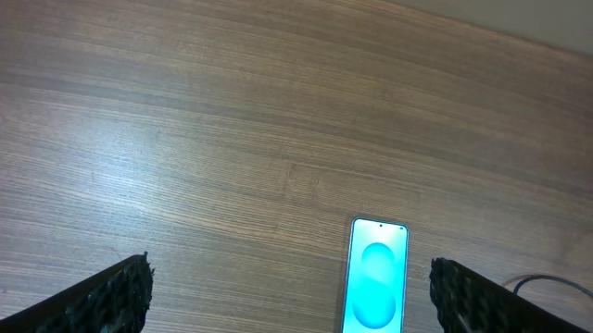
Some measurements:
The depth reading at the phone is 0.354 m.
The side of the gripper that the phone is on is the right.
